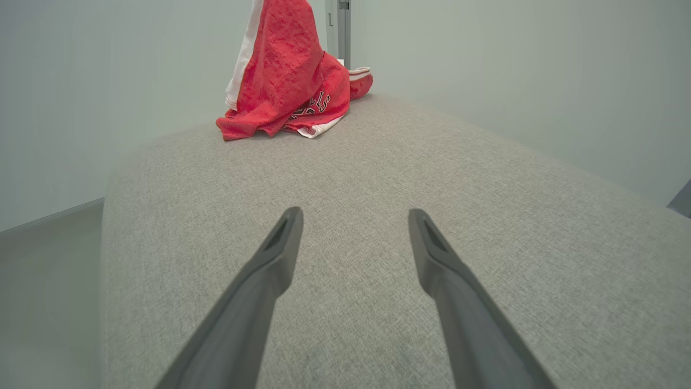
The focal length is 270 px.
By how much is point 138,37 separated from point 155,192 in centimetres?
56.5

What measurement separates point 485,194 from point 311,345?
0.19 metres

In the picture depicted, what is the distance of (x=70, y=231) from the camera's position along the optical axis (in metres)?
0.64

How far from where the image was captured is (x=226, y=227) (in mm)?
233

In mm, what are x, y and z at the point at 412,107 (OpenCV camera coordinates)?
(111, -141, 438)

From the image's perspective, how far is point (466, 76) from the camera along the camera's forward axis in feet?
2.15

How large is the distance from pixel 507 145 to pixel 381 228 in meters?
0.23

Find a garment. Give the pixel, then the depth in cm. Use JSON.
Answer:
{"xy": [288, 75], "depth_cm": 32.2}

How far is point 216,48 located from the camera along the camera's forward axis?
2.339 feet

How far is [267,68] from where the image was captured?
33.3 centimetres

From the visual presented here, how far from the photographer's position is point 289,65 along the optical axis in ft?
1.05

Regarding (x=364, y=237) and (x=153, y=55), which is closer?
(x=364, y=237)

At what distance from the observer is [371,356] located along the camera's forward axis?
144 millimetres

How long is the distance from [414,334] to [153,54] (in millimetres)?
830

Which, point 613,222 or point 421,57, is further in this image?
point 421,57

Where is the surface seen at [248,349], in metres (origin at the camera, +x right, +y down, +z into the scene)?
(-0.022, 0.036, 0.060)

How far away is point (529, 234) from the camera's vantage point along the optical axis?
0.667 feet

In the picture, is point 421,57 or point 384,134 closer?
point 384,134
